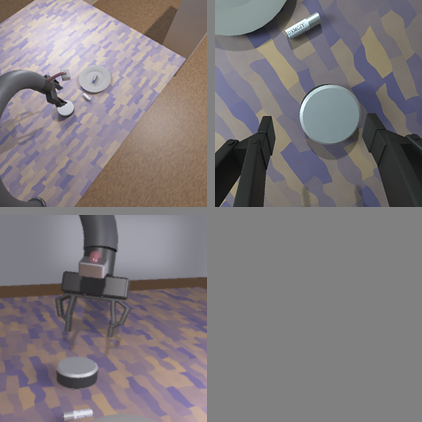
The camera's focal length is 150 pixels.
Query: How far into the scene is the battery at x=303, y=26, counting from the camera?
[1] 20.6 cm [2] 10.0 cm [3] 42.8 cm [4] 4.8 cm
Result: 1
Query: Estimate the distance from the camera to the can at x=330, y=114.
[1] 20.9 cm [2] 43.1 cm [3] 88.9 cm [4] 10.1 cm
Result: 1
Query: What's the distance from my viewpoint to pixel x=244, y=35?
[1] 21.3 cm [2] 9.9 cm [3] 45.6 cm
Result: 1
